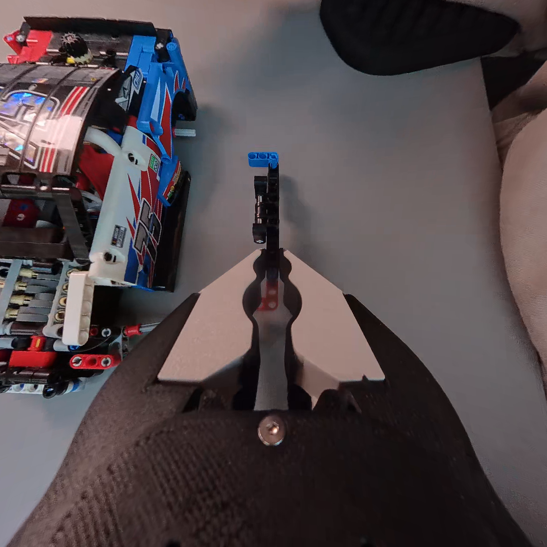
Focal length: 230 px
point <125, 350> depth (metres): 0.144
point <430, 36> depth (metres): 0.203
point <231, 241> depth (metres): 0.176
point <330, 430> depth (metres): 0.050
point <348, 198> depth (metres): 0.186
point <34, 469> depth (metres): 0.138
